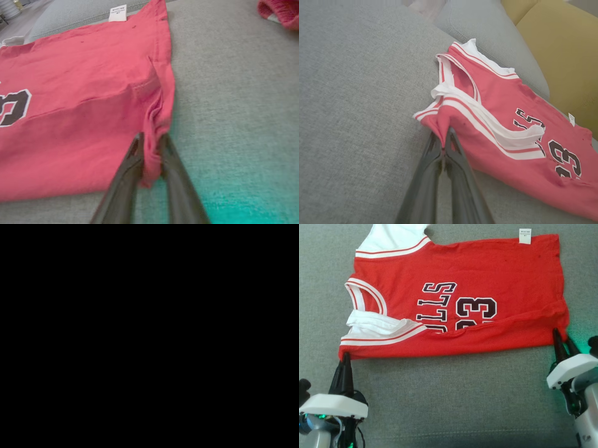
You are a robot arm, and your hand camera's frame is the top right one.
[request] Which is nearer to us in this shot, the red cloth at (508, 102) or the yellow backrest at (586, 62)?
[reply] red cloth
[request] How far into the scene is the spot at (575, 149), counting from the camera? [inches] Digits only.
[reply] 11.8
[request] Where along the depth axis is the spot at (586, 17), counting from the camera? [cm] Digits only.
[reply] 79.7
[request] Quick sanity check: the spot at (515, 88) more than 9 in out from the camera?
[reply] Yes
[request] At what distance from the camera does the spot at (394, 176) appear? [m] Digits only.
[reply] 0.115
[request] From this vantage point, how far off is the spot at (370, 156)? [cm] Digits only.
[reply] 11.4
